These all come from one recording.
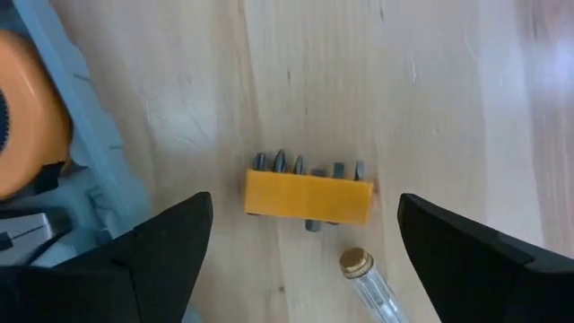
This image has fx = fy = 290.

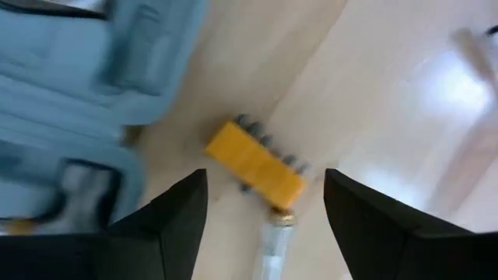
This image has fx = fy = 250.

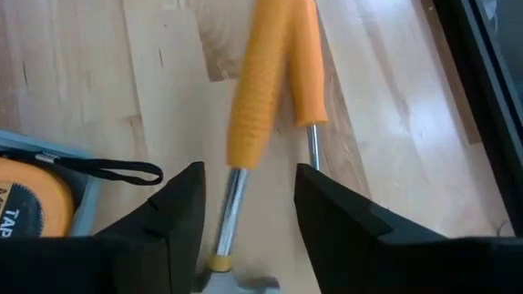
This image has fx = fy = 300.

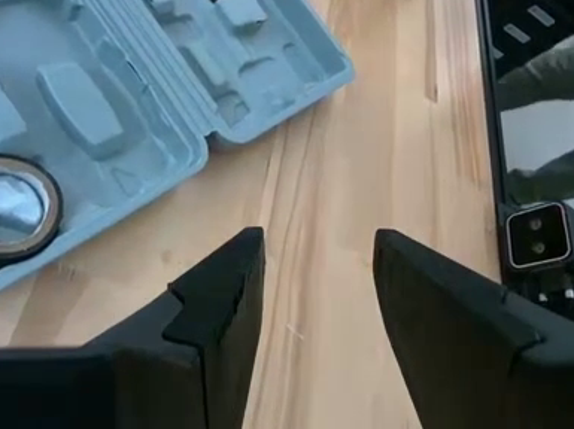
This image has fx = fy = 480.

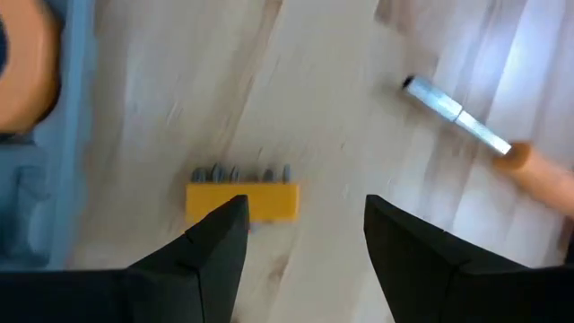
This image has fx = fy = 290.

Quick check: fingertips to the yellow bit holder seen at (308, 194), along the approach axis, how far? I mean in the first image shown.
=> 0.005 m
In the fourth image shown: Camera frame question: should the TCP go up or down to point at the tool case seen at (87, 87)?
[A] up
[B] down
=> A
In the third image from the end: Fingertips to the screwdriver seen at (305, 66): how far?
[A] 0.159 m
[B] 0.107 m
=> B
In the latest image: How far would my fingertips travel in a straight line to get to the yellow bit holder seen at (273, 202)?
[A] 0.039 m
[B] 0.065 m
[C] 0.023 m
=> C
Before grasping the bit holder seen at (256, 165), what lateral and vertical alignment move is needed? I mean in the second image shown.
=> 0.007 m left / 0.002 m up
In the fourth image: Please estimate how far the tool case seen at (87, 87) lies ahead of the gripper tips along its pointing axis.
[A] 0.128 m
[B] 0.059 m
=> A
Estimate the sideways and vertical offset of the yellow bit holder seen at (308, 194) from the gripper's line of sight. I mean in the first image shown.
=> 0.002 m left / 0.003 m up
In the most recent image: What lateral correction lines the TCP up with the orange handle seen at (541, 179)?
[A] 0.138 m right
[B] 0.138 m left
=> A
